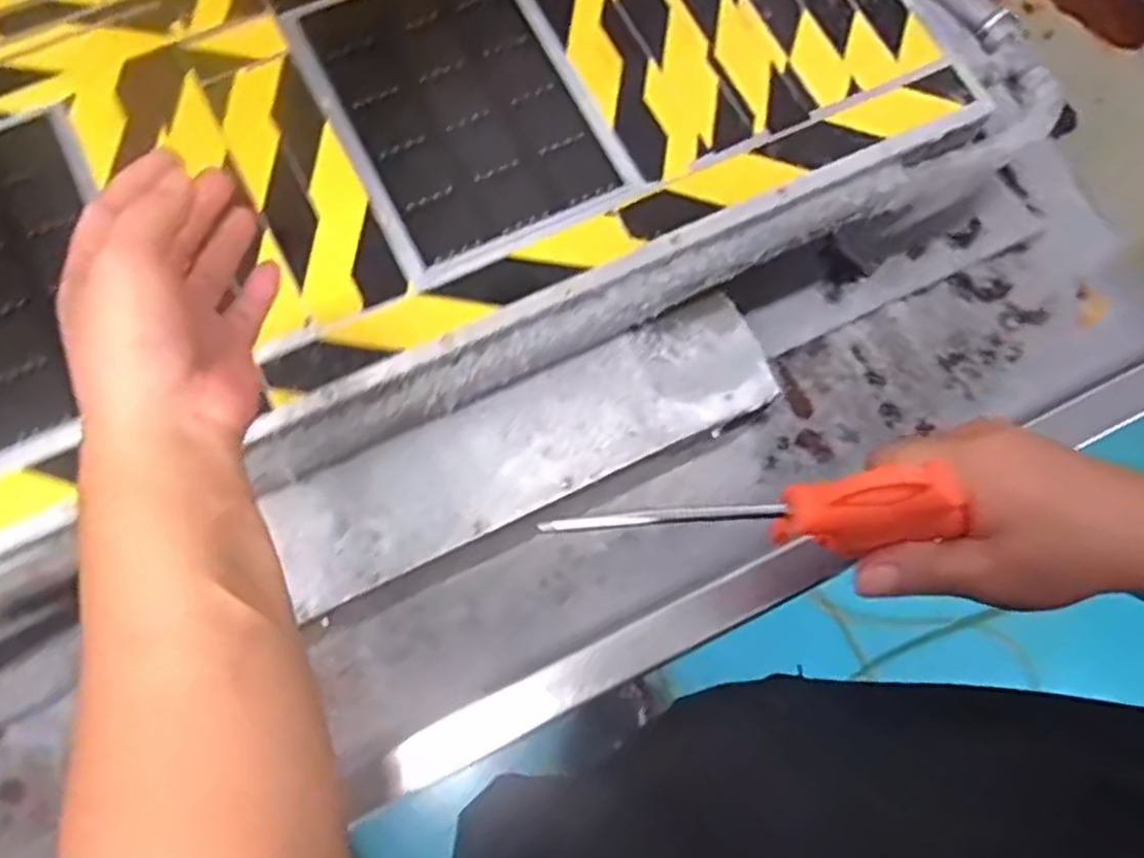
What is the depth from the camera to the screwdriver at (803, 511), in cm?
30.2
